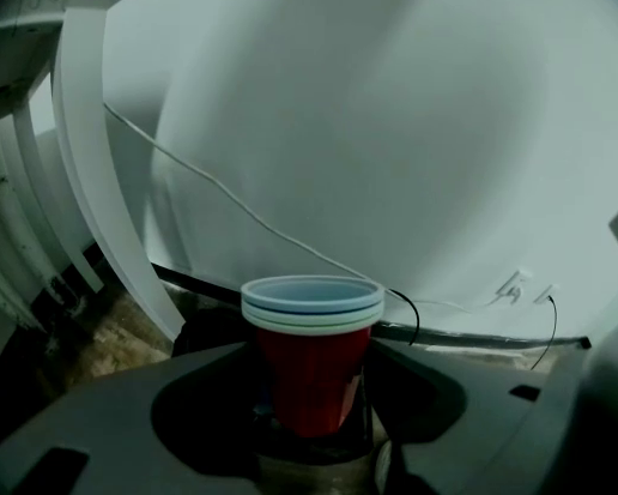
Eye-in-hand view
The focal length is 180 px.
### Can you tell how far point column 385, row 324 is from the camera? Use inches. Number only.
20.8

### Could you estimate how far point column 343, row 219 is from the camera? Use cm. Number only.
33.3

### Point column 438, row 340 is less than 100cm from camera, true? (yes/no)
yes

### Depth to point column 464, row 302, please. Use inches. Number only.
16.2

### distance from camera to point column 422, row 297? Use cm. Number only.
42.8

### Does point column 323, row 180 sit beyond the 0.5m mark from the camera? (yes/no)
no

